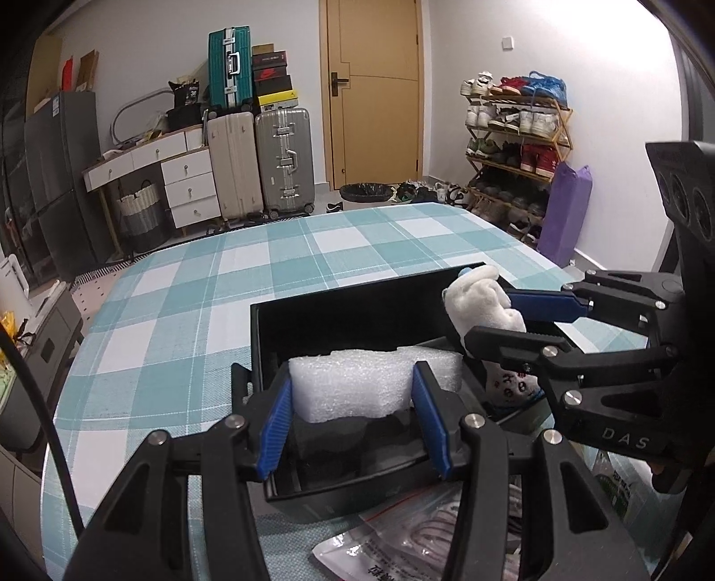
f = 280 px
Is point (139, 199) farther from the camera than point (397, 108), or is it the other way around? point (397, 108)
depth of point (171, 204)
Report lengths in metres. 1.42
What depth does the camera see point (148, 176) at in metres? 1.49
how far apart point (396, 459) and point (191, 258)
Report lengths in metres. 0.41
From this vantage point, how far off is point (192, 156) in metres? 1.32
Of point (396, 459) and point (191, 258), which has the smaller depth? point (396, 459)
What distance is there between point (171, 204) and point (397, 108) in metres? 1.96
